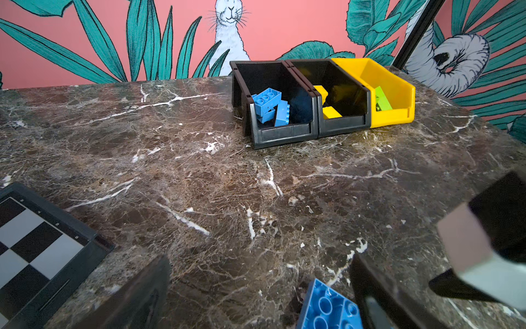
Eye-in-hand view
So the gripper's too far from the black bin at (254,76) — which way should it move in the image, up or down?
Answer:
up
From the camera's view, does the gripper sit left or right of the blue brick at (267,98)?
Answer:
left
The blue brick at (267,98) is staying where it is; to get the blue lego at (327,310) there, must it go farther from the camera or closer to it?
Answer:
farther
